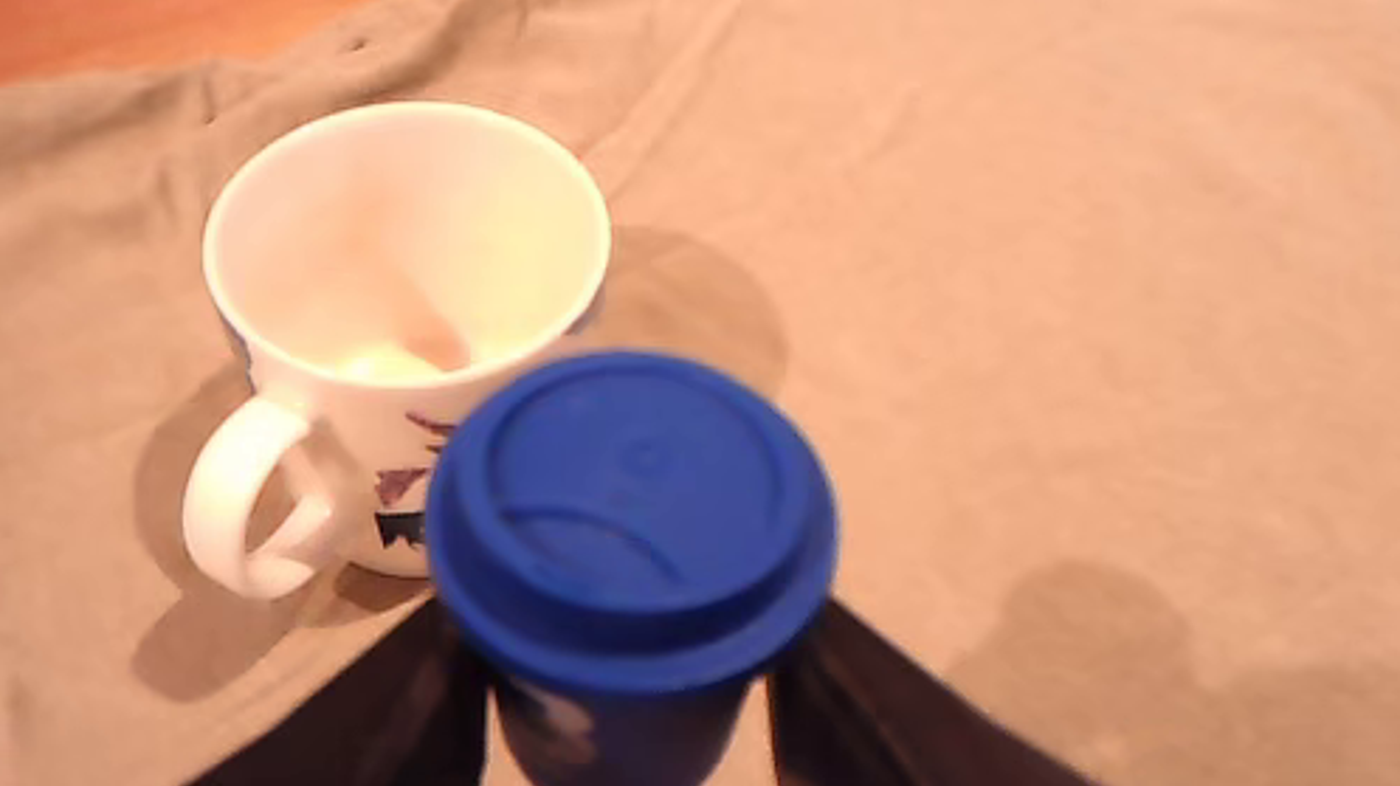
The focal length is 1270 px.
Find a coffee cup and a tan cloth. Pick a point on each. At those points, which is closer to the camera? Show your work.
Coffee cup: at (407, 254), depth: about 30.4 cm
Tan cloth: at (1007, 102), depth: about 41.1 cm
Comparison: 30.4 < 41.1
Answer: coffee cup
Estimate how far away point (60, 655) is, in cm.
27.8
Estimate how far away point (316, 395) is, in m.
0.237
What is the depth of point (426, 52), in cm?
40.2
